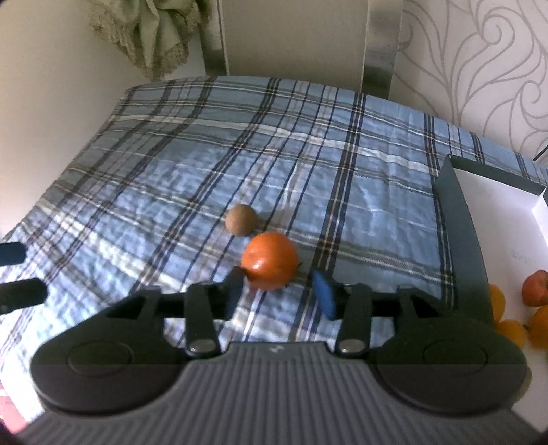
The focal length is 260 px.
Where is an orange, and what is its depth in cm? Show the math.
Position in the image: (269, 258)
Opposite edges: (257, 235), (283, 286)
Size in the image = √((283 − 257)² + (286 − 235)²) = 57 px
True size ≈ 3.4 cm
Distance = focal length × true size ÷ size in the image = 260 × 3.4 ÷ 57 = 15.5 cm
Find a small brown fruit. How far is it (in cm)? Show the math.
Position in the image: (242, 218)
Opposite edges: (229, 231), (252, 209)
Size in the image = √((252 − 229)² + (231 − 209)²) = 32 px
True size ≈ 2.6 cm
Distance = focal length × true size ÷ size in the image = 260 × 2.6 ÷ 32 = 21.1 cm
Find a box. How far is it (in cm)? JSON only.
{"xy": [495, 212], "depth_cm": 20.2}
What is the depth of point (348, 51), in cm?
37.6
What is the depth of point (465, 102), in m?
0.38
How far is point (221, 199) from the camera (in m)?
0.23
